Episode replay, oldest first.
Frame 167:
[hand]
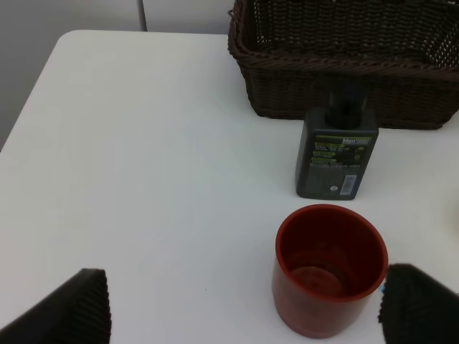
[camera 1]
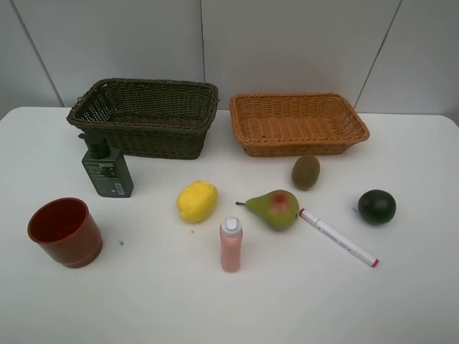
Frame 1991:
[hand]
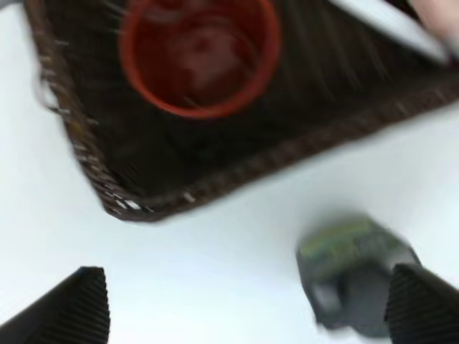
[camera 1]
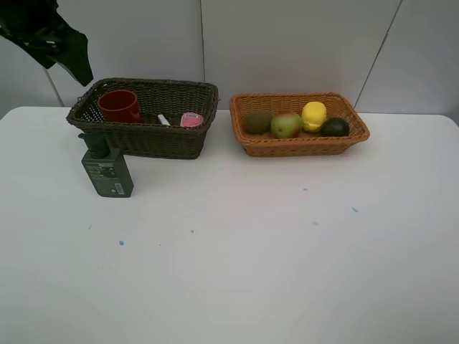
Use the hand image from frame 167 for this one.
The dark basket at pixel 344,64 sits 43.8 centimetres from the camera.
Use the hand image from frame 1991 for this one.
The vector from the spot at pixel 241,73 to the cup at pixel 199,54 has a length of 3.4 centimetres.
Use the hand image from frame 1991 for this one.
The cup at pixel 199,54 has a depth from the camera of 31.8 centimetres.
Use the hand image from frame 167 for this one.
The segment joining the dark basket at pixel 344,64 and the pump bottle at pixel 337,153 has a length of 10.2 centimetres.
